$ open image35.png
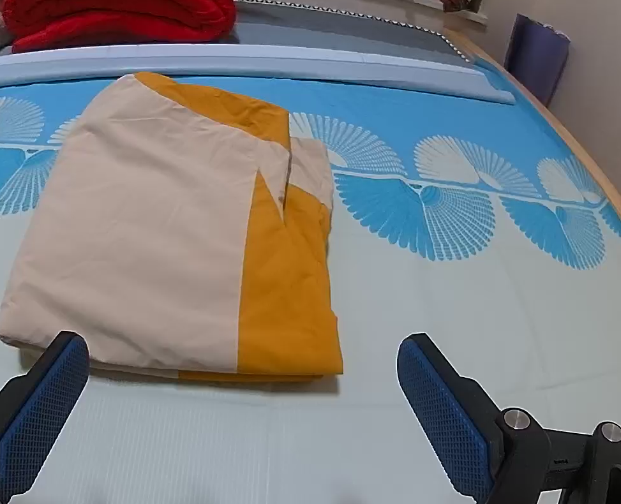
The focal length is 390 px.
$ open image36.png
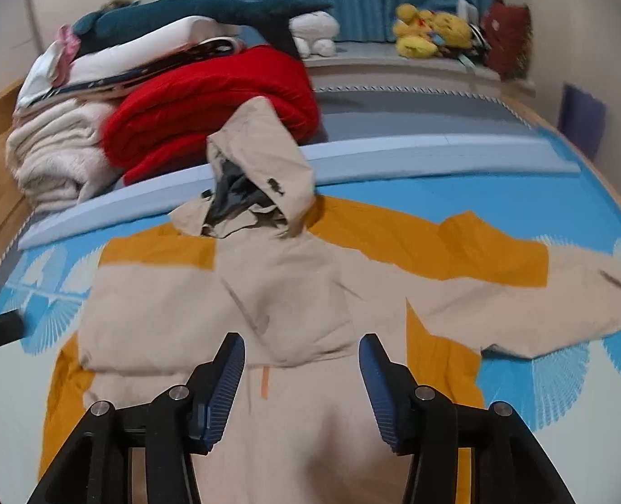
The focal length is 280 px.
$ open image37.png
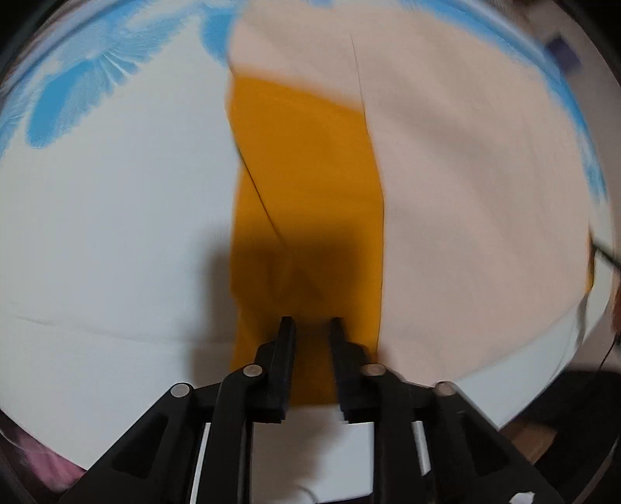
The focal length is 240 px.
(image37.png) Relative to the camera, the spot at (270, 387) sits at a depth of 7.3 centimeters.
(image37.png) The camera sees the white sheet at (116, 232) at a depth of 12.1 centimeters.
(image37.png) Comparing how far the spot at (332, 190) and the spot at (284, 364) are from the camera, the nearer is the spot at (284, 364).
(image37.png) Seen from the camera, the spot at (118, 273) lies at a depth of 12.1 centimeters.
